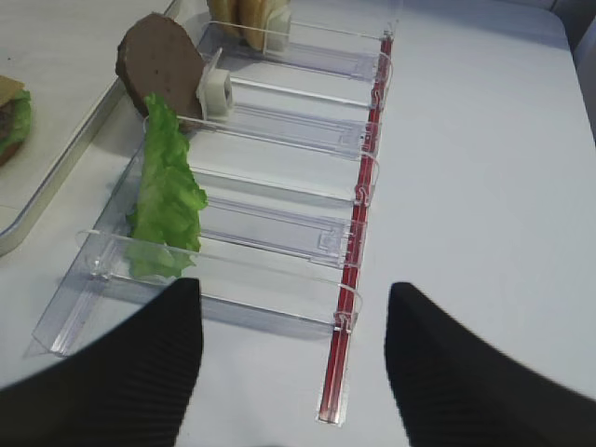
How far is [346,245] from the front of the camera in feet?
1.10

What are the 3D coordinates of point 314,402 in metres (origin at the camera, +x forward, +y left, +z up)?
(0.270, -0.008, -0.114)

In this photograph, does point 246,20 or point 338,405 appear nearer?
point 338,405

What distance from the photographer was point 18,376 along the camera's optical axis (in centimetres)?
26.8

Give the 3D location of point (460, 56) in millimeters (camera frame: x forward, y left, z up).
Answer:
(486, -170, 163)

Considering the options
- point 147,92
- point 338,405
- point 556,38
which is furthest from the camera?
point 556,38

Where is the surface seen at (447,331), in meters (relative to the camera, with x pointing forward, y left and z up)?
(0.091, -0.029, -0.024)

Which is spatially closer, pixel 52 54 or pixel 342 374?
pixel 342 374

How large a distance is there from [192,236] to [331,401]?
12.8 centimetres

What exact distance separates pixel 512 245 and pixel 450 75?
0.660 ft

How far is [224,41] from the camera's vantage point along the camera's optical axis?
471 mm

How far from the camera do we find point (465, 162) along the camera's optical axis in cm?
39.5

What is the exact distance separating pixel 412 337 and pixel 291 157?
296 millimetres

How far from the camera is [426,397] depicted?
91 millimetres

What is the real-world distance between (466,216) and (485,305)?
0.249 feet

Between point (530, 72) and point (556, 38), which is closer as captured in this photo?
point (530, 72)

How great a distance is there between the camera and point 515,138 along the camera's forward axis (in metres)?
0.42

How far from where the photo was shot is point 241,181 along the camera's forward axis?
366mm

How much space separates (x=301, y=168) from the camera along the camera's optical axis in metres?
0.38

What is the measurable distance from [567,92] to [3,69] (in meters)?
0.54

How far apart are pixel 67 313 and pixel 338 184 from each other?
0.21 metres

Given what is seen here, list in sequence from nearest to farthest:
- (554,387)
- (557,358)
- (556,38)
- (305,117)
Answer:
(554,387)
(557,358)
(305,117)
(556,38)

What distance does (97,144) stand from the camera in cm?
37.8
